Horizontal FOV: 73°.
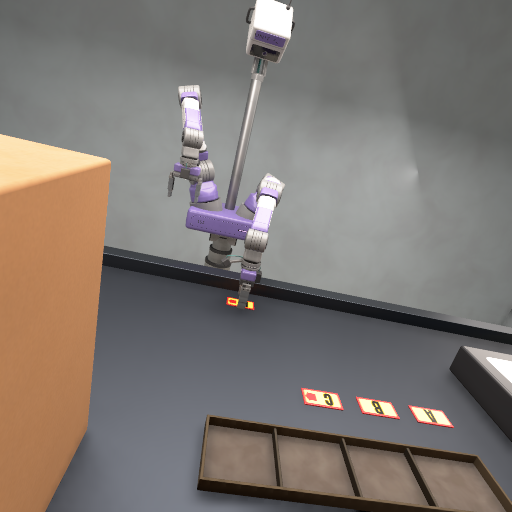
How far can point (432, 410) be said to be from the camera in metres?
0.925

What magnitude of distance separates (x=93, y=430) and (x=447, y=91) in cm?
284.7

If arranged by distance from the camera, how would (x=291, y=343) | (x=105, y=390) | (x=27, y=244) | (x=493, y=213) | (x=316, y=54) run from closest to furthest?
(x=27, y=244), (x=105, y=390), (x=291, y=343), (x=316, y=54), (x=493, y=213)

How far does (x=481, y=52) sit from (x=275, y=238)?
190.5cm

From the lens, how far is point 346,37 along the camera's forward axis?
7.493 feet

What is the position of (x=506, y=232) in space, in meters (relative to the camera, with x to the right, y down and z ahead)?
(2.049, -0.192, 2.817)

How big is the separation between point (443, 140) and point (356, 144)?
647 mm

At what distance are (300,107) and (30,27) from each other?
5.945 ft

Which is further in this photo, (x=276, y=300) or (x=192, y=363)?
(x=276, y=300)

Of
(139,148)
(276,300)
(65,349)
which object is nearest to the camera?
(65,349)

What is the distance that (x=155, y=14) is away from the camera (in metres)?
2.197

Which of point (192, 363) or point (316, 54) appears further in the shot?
point (316, 54)

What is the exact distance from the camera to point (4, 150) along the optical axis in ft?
1.219

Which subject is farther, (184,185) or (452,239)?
(452,239)

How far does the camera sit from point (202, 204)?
162.3 cm

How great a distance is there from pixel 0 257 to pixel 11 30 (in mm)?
2760

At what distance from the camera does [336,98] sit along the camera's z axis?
7.913 ft

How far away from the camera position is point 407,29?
2.282 meters

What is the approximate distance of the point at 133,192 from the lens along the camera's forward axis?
258.4cm

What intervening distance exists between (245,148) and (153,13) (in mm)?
1310

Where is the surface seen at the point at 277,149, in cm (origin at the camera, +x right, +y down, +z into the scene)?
(15.7, -77.8, 251.7)

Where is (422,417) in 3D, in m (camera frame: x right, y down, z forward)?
(0.430, 0.417, 0.889)

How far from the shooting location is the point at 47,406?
16.85 inches
